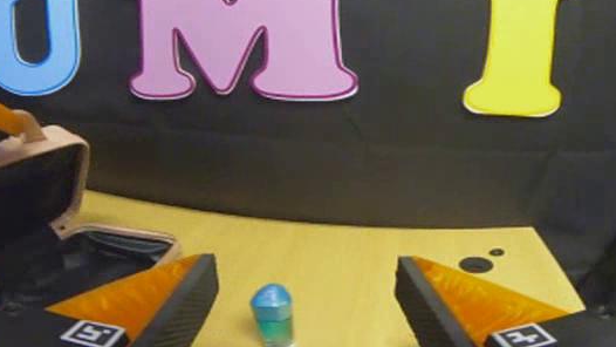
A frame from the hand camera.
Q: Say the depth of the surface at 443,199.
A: I'd estimate 575 millimeters.
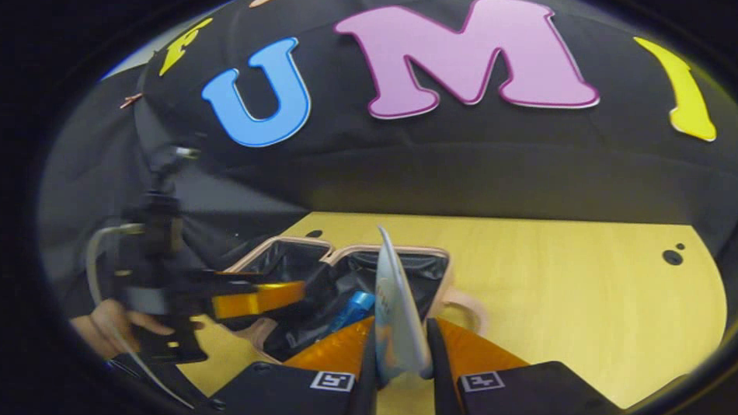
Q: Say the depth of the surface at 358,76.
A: I'd estimate 346 millimeters.
